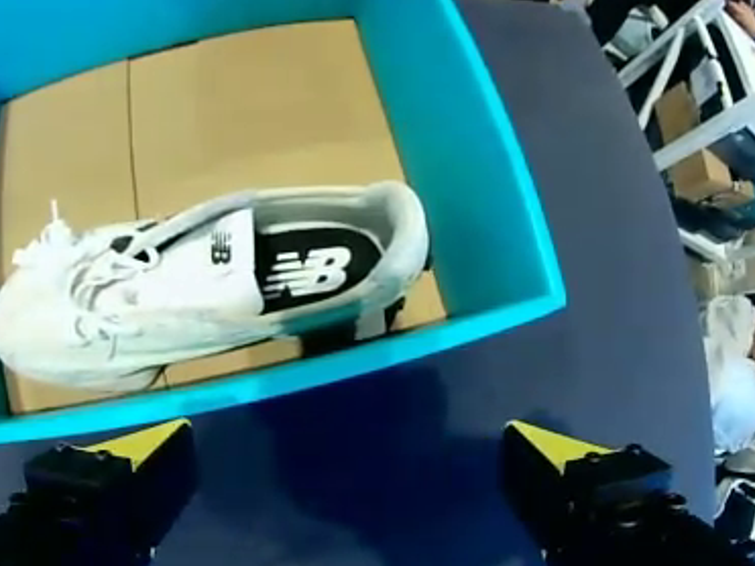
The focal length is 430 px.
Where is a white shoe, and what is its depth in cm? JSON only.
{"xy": [210, 284], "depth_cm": 19.2}
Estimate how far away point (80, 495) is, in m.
0.061
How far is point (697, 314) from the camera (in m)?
0.369
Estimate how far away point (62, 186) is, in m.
0.286
